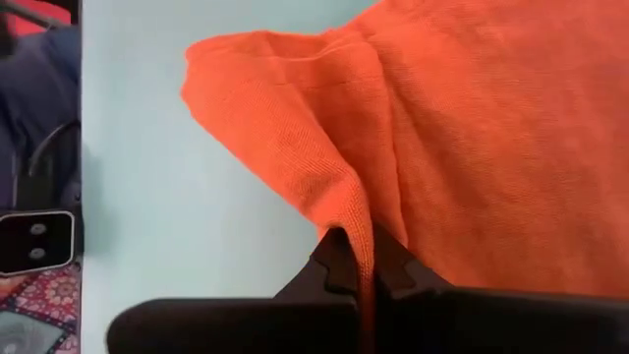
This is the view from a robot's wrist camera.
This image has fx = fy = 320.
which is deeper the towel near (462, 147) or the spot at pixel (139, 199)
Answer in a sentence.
Comparing how far the towel near (462, 147) and the spot at pixel (139, 199) are from the camera, the farther is the spot at pixel (139, 199).

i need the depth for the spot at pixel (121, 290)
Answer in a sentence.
From where the picture was taken, the spot at pixel (121, 290) is about 23.4 centimetres away.

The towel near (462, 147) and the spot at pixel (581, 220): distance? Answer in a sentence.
Measured point to point, the towel near (462, 147) and the spot at pixel (581, 220) are 4.4 centimetres apart.

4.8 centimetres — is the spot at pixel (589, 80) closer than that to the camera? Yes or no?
no

